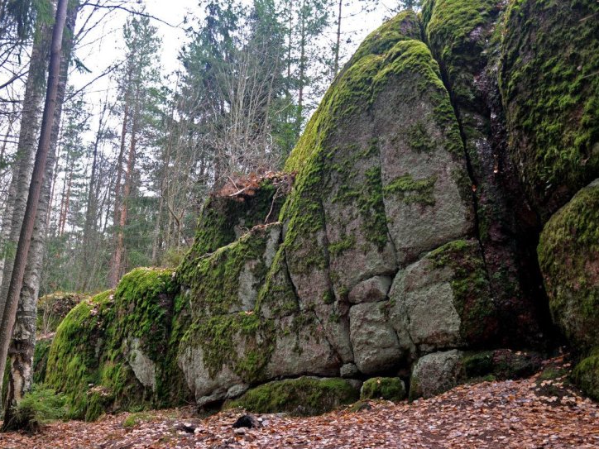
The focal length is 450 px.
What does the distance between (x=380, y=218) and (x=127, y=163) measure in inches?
737

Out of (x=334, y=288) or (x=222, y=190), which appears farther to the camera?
(x=222, y=190)

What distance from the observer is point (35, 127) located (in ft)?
30.9

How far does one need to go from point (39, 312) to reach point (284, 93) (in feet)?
48.4

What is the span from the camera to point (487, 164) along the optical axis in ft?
23.2

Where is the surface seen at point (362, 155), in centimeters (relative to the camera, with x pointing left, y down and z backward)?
(-117, -128, -822)

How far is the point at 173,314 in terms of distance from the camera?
1054 cm

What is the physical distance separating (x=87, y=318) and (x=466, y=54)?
444 inches

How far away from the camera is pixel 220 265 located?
9.88 meters

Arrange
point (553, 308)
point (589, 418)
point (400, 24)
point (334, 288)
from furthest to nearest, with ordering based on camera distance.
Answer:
point (400, 24)
point (334, 288)
point (553, 308)
point (589, 418)

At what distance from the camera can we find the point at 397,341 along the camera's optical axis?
693 centimetres

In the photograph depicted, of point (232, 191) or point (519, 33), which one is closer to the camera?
point (519, 33)

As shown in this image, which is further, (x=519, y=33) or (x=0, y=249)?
(x=0, y=249)

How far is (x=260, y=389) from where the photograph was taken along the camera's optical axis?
800cm

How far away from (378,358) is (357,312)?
30.7 inches

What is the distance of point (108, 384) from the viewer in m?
10.4

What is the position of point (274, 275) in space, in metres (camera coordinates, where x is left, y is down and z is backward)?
(0.49, 1.00, -8.65)

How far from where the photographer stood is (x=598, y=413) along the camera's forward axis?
15.1 feet

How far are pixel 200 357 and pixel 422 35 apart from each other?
8.13 metres

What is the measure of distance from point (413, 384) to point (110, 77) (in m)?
21.4

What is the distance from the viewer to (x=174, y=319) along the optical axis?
10419 millimetres

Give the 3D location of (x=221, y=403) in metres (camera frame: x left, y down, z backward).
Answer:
(1.52, 3.47, -8.63)

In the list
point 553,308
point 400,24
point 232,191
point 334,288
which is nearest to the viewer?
point 553,308
